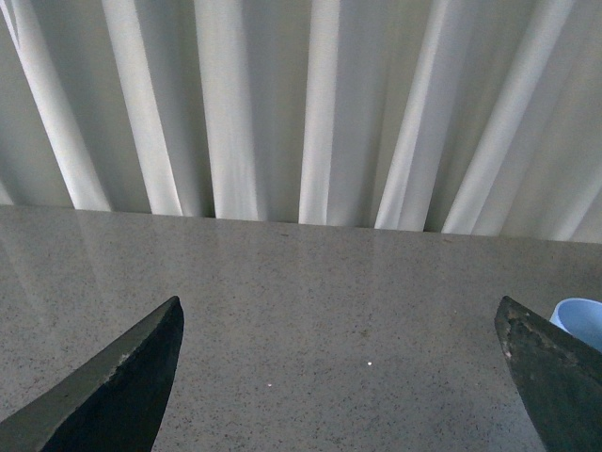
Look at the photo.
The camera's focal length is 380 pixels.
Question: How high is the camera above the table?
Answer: 34 centimetres

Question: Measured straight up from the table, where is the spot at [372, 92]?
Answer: 23 centimetres

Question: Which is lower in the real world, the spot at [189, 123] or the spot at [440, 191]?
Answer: The spot at [440, 191]

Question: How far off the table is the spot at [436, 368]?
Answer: 0 centimetres

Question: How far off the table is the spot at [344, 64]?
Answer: 27 centimetres

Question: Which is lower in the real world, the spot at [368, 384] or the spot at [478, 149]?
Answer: The spot at [368, 384]

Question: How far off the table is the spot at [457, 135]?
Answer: 17 centimetres

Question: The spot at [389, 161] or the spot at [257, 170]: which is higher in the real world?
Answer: The spot at [389, 161]

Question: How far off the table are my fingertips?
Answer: 27 centimetres

